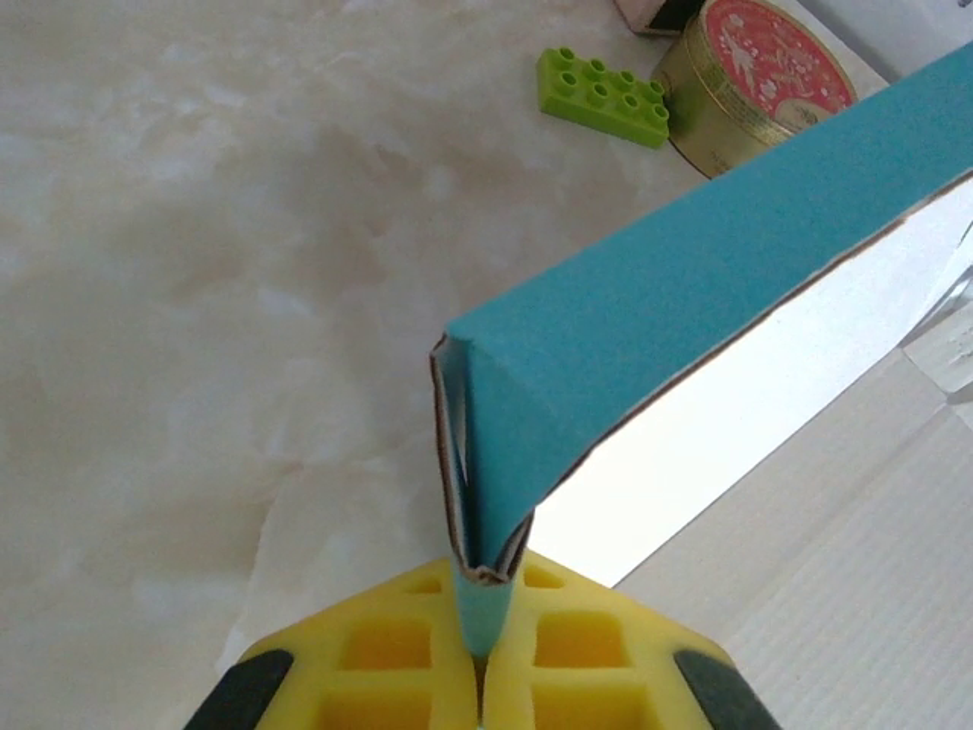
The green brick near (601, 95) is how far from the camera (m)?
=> About 0.269 meters.
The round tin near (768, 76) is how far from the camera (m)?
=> About 0.275 meters.
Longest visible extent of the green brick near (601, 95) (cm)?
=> About 6.6 centimeters.
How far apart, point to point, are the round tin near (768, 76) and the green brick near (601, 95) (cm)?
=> About 8.1 centimeters.
